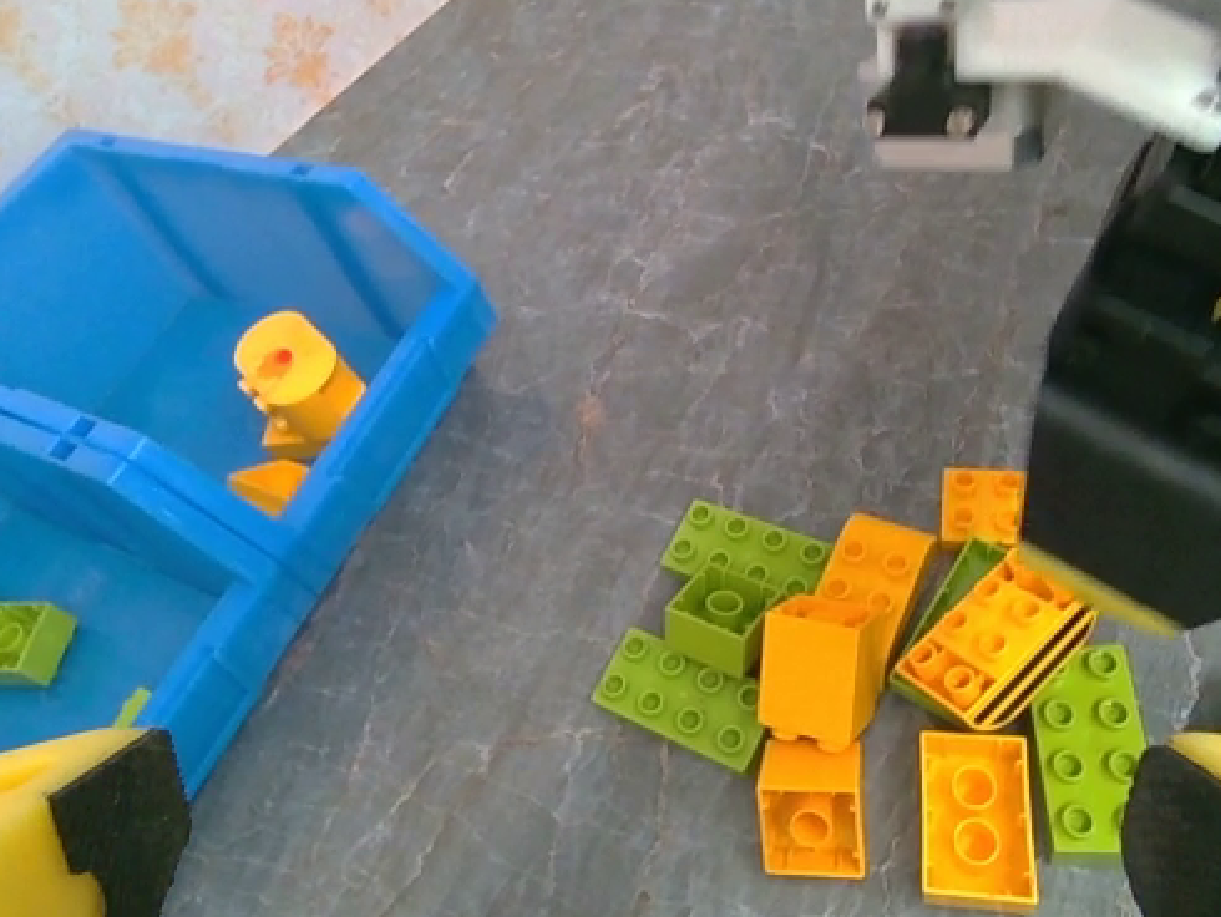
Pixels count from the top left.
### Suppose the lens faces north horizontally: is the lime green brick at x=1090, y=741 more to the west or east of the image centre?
east

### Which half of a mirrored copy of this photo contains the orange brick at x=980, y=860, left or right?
left

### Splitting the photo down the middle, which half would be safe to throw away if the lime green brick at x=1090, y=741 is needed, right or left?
left

